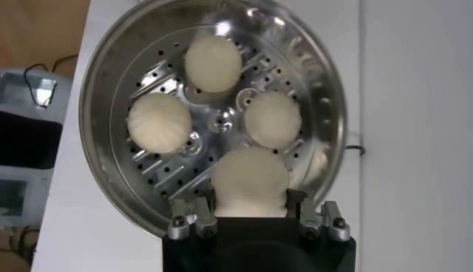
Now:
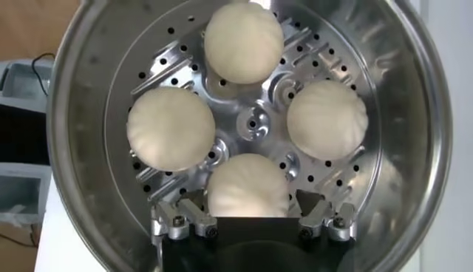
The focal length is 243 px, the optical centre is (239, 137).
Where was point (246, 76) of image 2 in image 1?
[216, 88]
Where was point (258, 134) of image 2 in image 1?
[224, 128]
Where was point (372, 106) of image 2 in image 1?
[308, 110]
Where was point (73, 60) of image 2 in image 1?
[95, 72]
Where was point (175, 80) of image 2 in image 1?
[163, 89]
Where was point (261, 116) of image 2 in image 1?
[226, 115]
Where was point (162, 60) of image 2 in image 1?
[153, 74]
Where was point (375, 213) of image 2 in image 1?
[304, 184]
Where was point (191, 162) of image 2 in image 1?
[174, 147]
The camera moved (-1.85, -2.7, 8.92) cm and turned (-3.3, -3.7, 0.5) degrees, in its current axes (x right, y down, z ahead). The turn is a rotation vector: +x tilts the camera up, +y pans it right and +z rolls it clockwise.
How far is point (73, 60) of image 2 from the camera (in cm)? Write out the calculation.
In image 1: (95, 72)
Lens distortion: small
With the camera's turn undone = (95, 72) rotated by (3.3, 3.7, -0.5) degrees = (113, 61)
Disparity in x = 113 - 73 = 40 px
Pixels from centre = 113 - 239 = -126 px
Depth = (focal length * move right - pixels from centre * move ahead) / disparity = (243 * (-1.85) - (-126) * 8.92) / 40 = (-449.55 - (-1123.92)) / 40 = 674.37 / 40 = 16.9 cm
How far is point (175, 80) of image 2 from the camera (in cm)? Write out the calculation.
In image 1: (163, 89)
Lens distortion: small
With the camera's turn undone = (163, 89) rotated by (3.3, 3.7, -0.5) degrees = (179, 76)
Disparity in x = 179 - 175 = 4 px, too small to triangulate
Depth ≈ 24.6 cm
